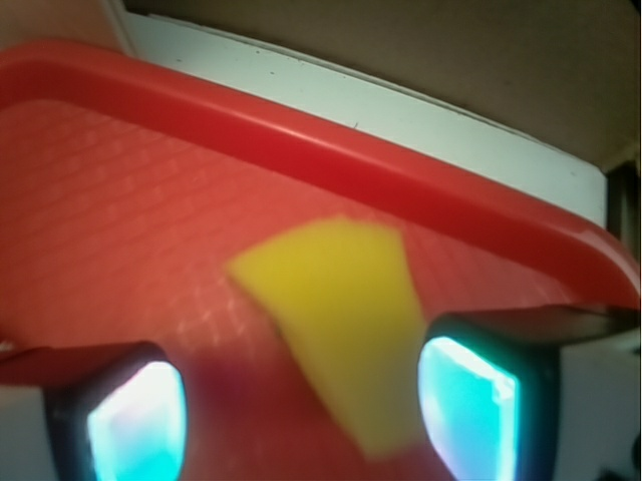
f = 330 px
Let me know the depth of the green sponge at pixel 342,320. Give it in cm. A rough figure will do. The depth is 11 centimetres.
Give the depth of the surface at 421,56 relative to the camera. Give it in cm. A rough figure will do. Roughly 13 centimetres.
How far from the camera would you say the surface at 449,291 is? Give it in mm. I'd say 111 millimetres.
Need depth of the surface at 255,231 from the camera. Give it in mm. The surface at 255,231 sits about 112 millimetres away.
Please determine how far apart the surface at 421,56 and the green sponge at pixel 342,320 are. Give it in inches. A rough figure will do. Just about 4 inches.
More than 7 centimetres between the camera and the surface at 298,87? yes
